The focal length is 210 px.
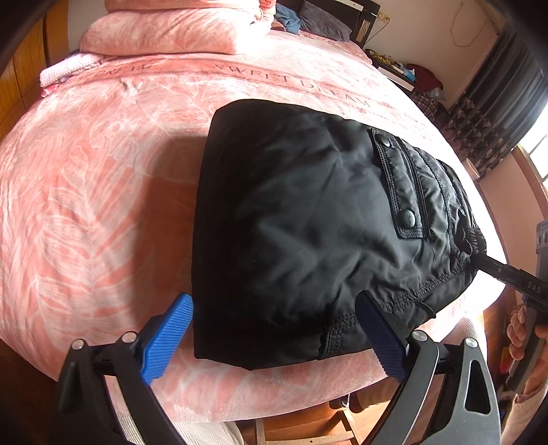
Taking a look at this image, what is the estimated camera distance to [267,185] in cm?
14.0

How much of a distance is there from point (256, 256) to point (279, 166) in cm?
6.8

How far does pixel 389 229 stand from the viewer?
0.149m

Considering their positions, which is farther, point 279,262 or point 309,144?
point 309,144

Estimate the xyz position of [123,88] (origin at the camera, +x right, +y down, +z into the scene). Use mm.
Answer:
(-319, -308, 277)

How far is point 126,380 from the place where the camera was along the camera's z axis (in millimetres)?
42

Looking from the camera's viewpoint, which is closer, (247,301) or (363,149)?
(247,301)

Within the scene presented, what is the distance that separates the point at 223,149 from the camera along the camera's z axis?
16.4 centimetres

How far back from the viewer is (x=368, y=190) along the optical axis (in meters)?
0.154

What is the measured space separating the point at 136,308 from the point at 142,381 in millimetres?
127

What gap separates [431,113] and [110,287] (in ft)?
9.027

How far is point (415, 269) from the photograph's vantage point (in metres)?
0.146

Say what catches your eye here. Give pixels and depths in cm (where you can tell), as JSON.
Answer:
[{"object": "snap-flap pocket", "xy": [400, 185], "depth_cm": 16.5}, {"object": "curtained window", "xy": [496, 113]}, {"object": "pink bed cover", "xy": [85, 191]}]

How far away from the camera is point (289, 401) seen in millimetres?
133

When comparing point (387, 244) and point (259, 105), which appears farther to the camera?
point (259, 105)

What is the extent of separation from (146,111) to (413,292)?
417 millimetres

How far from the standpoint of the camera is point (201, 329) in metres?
0.116

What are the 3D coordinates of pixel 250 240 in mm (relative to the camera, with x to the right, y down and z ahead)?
(-14, 5, 126)
